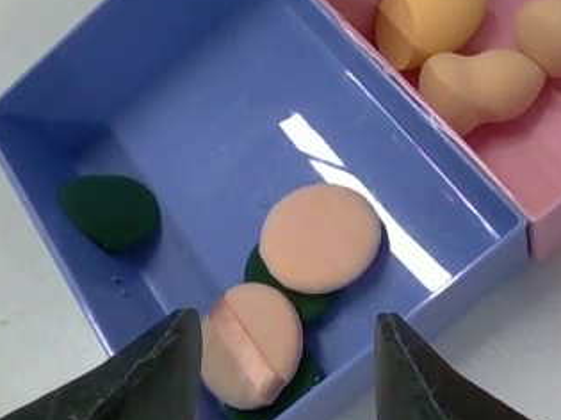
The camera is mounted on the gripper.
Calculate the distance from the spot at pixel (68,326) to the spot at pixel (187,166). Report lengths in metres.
0.113 m
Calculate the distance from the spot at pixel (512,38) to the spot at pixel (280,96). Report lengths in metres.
0.123 m
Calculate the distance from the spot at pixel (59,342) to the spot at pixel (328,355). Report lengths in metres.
0.160 m
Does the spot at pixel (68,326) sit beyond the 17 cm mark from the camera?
Yes
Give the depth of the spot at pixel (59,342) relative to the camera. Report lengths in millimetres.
395 mm
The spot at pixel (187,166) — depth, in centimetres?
39.3 cm
